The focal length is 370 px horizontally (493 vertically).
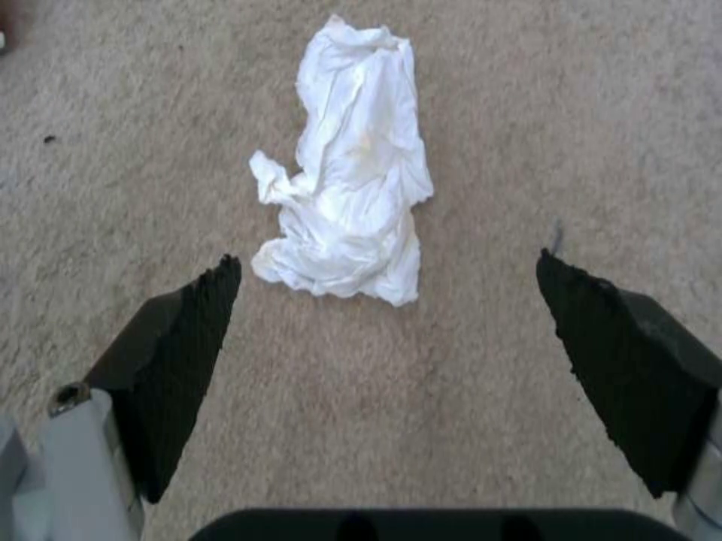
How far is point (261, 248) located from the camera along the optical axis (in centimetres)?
18.7

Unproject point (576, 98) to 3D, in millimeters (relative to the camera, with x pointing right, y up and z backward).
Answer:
(125, 76, -214)

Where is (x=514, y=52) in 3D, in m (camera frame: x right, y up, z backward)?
(0.096, 0.103, -0.230)

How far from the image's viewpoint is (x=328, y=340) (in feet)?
0.58

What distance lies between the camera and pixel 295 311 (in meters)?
0.18

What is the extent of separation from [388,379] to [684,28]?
9.62 inches

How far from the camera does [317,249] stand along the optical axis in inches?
6.87

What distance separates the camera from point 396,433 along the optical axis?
0.520ft

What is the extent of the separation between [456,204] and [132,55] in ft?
0.79

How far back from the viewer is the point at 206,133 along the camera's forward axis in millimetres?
230

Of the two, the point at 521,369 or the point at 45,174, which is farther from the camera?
the point at 45,174

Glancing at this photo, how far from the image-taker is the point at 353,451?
0.516 ft

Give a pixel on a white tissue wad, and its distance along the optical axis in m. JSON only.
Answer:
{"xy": [350, 161], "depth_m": 0.173}

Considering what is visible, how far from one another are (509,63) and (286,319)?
179mm

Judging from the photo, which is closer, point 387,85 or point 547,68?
point 387,85

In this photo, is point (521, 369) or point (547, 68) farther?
point (547, 68)

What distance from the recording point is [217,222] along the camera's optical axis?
20.5 cm

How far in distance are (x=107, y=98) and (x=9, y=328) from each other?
12.5 cm
